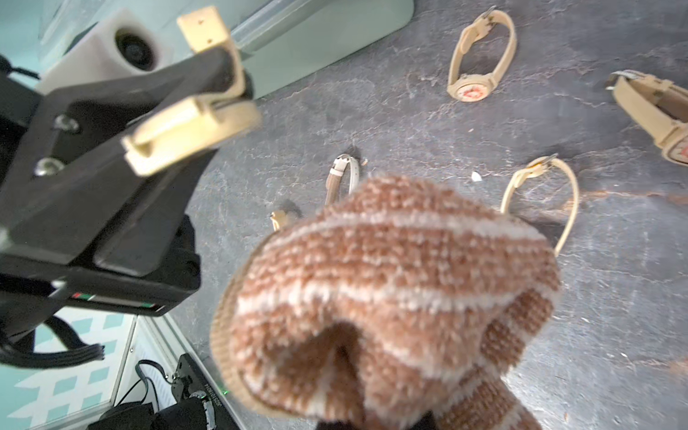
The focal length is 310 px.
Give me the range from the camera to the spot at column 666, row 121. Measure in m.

0.173 metres

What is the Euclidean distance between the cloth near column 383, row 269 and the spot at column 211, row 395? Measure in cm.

52.7 centimetres

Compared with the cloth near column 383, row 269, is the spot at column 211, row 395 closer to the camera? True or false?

false

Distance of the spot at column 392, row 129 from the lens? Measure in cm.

32.2 centimetres

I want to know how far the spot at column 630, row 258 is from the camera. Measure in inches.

8.0 inches

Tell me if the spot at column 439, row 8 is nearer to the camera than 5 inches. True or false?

false

